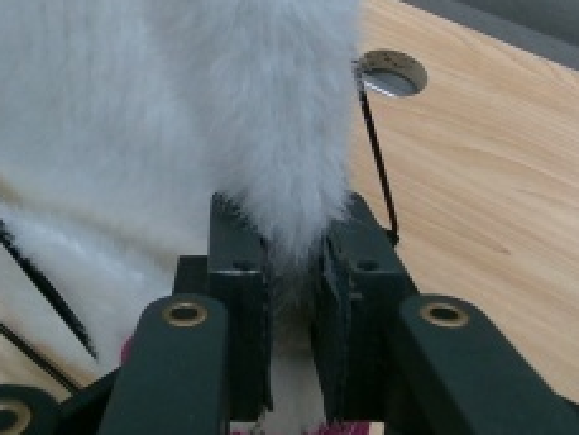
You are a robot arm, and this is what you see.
- 3D distance between the fuzzy fabric located at (120, 51) and pixel (112, 31): 0.3 centimetres
- the fuzzy fabric located at (120, 51) camera distance: 8.8 centimetres
- pixel (11, 107) camera depth: 10.4 centimetres
- Distance (pixel (577, 373), pixel (418, 188)): 11.8 centimetres
